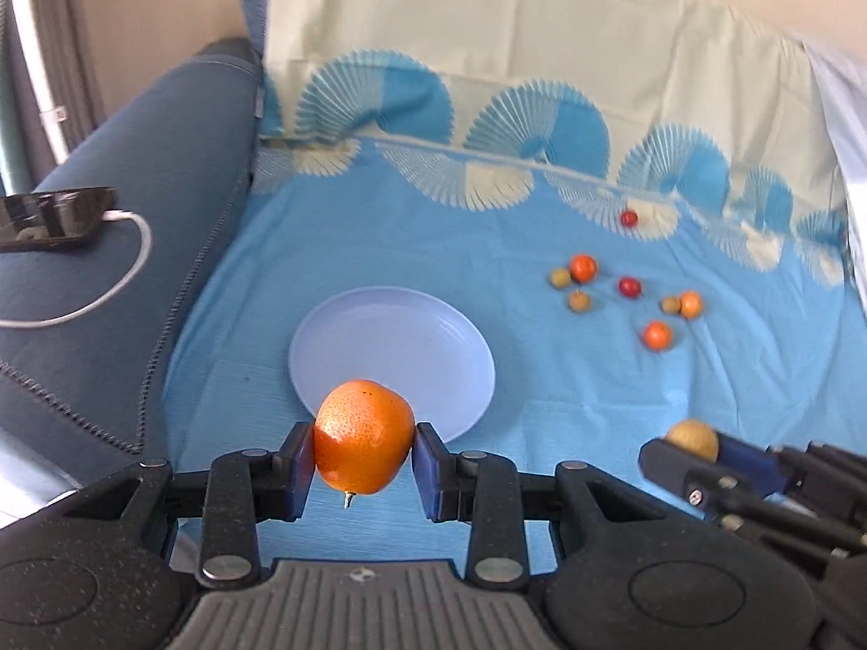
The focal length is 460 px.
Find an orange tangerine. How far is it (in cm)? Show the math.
Pixel: (364, 435)
Opposite edges: (327, 395), (394, 477)
Span in the image = √((394 - 327)² + (477 - 395)²) = 106 px
Actual span ≈ 3.3 cm
Distance from the camera = focal length · actual span / span in the image = 460 · 3.3 / 106 = 14.3 cm
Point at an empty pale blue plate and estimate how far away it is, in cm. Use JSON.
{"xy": [392, 342], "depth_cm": 47.2}
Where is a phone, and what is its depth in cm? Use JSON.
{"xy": [38, 221], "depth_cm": 32.0}
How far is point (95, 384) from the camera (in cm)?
29.7
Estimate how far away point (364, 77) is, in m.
0.655
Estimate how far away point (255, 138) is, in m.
0.669
